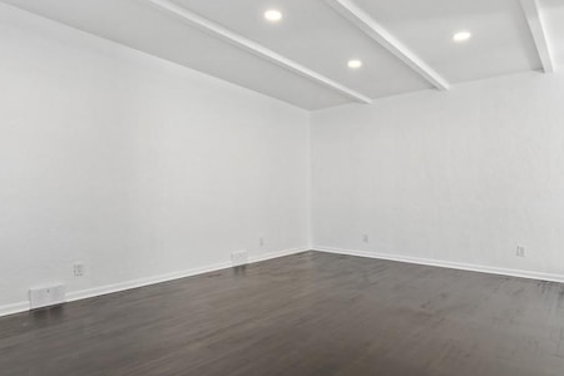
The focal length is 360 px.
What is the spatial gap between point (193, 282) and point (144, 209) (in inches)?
41.3

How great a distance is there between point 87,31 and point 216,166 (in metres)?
2.17

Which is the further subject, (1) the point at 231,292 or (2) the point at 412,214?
(2) the point at 412,214

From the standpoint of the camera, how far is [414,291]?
3.97 meters

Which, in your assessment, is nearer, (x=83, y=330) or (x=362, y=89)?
(x=83, y=330)

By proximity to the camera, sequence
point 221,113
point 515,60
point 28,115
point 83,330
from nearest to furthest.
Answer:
point 83,330 → point 28,115 → point 515,60 → point 221,113

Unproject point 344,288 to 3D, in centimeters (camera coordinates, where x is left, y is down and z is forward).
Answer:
(-71, 115, 409)

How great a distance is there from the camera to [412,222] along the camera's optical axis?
18.5 ft

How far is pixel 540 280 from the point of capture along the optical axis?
4431 mm

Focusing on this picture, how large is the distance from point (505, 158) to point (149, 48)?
468 centimetres

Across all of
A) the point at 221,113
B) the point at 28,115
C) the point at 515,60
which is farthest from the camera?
the point at 221,113

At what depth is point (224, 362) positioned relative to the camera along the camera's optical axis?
234 cm

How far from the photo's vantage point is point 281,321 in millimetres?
3061

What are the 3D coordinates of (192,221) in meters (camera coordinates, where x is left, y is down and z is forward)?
(1.18, 0.44, 4.85)

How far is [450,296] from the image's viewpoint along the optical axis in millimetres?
3769

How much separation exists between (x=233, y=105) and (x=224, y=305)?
3.08m

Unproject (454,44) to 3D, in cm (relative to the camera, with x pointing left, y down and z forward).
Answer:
(-186, -155, 392)

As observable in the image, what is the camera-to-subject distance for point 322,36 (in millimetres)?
3752

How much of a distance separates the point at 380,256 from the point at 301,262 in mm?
1366

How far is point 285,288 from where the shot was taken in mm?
4113

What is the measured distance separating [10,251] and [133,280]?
1250 mm

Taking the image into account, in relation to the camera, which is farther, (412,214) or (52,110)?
(412,214)

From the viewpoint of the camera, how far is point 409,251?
5671mm
